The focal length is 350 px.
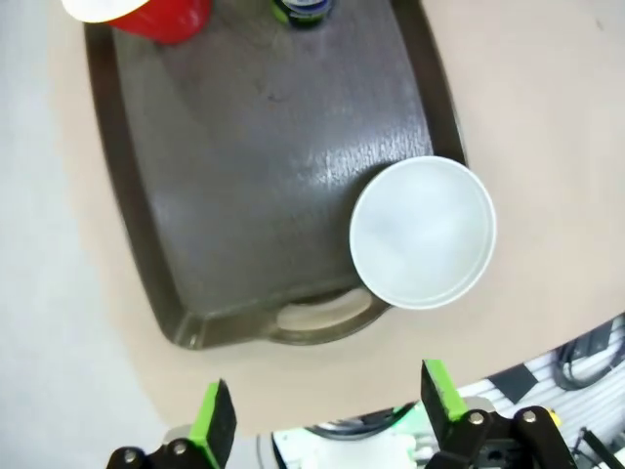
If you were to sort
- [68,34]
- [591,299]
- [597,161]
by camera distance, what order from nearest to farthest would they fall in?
[68,34] < [597,161] < [591,299]

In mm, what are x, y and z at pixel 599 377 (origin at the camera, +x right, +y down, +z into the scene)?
(599, 288, 522)

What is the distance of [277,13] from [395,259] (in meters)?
0.226

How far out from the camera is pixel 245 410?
0.344m

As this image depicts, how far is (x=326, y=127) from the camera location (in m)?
0.275

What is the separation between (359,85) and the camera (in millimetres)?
267

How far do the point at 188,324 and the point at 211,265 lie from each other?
61mm

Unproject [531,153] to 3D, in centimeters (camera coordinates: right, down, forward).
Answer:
(20.4, -8.0, 27.9)

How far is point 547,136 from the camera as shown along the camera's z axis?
0.274 metres

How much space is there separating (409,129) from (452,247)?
0.344ft

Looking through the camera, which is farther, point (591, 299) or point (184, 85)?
point (591, 299)

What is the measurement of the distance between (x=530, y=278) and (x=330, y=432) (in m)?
0.341

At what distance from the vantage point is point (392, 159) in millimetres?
283

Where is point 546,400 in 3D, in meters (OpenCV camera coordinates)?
(0.450, 0.308, 0.526)

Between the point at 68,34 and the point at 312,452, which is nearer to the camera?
the point at 68,34

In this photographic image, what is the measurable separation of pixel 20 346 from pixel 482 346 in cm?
56.6

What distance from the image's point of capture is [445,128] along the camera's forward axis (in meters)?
0.264

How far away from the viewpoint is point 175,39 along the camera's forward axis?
24.3 cm

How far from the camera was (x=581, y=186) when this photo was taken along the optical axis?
11.24 inches

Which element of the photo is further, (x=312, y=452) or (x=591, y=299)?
(x=312, y=452)

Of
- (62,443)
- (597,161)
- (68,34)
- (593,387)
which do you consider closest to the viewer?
(68,34)

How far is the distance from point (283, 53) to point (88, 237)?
24.8 centimetres

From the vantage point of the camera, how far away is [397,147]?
28.0 cm
